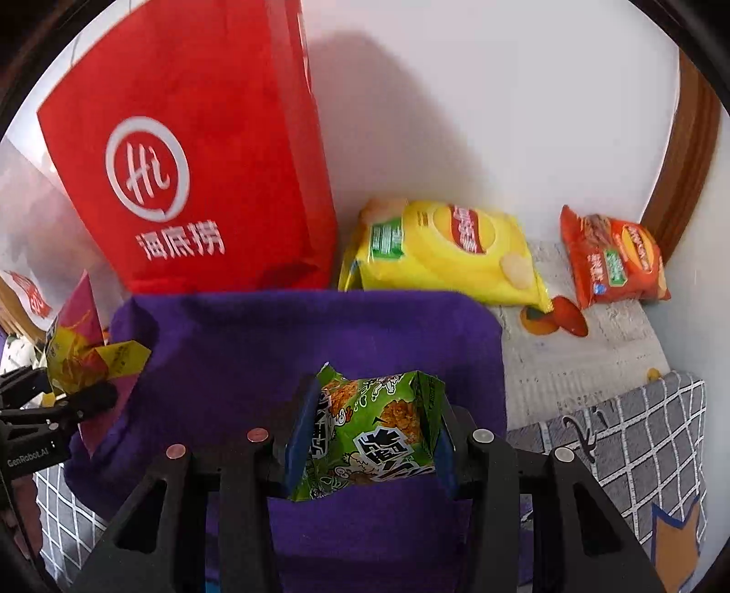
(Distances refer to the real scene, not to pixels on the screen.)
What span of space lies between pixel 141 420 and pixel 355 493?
7.51 inches

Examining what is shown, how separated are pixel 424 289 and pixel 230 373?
0.168 metres

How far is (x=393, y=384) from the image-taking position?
9.4 cm

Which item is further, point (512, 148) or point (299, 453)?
point (512, 148)

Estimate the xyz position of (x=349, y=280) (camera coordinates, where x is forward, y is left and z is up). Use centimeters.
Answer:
(21.9, 1.6, 2.3)

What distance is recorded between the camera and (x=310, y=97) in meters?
0.161

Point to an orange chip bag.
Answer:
(616, 264)

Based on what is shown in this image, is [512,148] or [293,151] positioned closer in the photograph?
[293,151]

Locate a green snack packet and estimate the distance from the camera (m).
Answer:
[374,429], 0.087 m

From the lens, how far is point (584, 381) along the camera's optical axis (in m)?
0.183

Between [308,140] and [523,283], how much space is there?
0.676ft

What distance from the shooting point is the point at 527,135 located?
0.709 ft

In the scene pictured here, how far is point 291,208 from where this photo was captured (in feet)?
0.519

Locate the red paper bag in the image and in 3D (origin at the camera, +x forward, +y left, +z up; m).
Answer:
(196, 150), at (0.122, 0.101, 0.094)

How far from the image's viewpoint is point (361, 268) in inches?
8.55

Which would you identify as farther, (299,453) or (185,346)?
(185,346)

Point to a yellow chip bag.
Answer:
(447, 251)

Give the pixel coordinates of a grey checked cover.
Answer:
(639, 438)

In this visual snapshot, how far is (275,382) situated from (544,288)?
0.244 meters

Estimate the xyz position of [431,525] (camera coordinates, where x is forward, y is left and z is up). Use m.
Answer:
(0.127, -0.036, -0.126)

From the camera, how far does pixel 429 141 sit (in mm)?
234

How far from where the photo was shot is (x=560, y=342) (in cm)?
21.2
